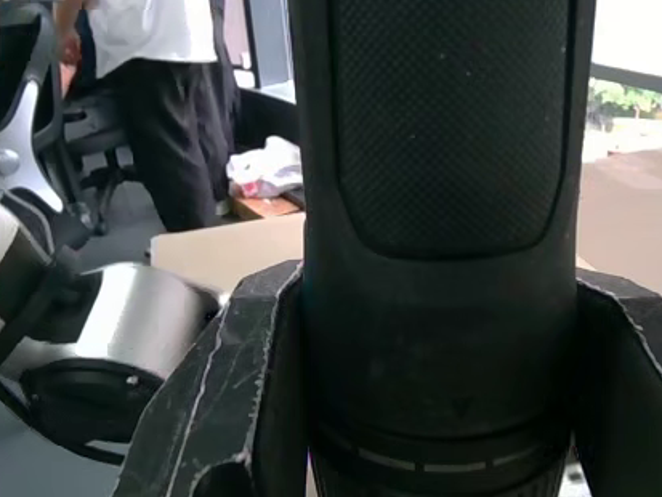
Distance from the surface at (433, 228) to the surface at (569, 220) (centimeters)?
1.7

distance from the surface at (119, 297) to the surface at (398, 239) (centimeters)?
24.8

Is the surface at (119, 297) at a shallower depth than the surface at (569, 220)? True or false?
False

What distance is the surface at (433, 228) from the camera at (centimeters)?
6.4

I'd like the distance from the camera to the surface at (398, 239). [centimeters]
6.5

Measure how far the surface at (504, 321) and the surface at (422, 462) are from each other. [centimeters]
2.0

